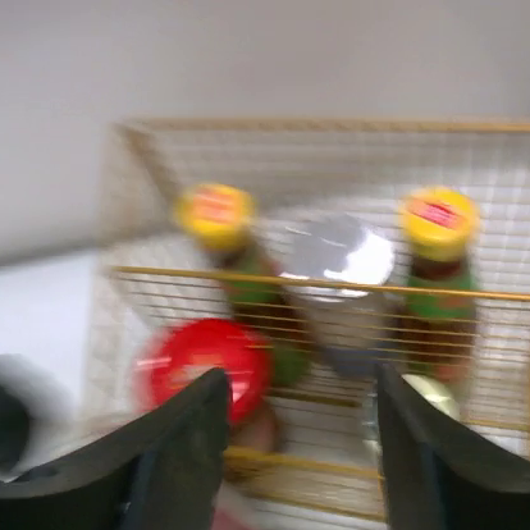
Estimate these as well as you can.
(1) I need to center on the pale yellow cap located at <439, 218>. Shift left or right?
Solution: Right.
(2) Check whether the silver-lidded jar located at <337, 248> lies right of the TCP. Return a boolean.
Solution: True
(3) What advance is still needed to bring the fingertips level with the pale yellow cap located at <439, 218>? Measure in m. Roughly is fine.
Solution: 0.09 metres.
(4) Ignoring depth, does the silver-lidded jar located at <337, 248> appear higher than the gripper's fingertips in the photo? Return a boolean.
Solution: True.
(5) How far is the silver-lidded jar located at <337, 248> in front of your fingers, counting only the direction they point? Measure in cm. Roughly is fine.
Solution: 11 centimetres.
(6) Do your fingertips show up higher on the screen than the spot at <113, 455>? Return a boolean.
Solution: True.
